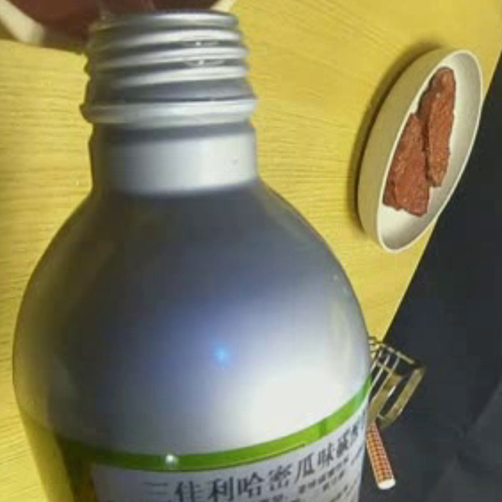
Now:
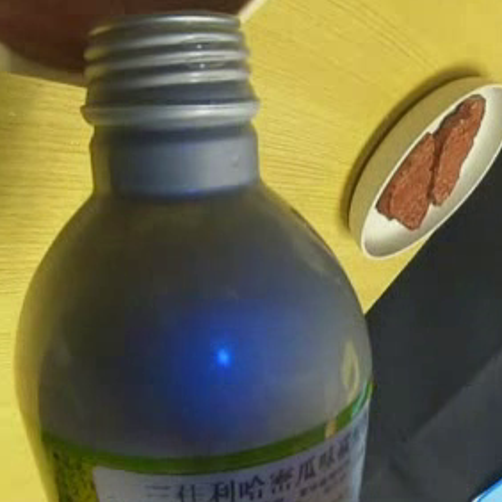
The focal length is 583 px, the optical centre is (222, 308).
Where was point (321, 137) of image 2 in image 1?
[314, 138]
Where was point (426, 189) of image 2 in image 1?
[423, 172]
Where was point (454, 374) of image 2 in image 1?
[501, 349]
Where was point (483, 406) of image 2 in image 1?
out of view
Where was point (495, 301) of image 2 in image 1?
out of view
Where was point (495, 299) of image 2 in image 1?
out of view
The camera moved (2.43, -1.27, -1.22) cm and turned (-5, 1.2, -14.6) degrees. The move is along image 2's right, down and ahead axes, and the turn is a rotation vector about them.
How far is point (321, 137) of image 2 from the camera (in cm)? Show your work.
Match in image 1: (314, 138)
Lens distortion: too large to triangulate
Depth by eye ≈ 37.8 cm
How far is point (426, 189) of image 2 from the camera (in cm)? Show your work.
Match in image 1: (423, 172)
Lens distortion: too large to triangulate
Depth by eye ≈ 49.7 cm
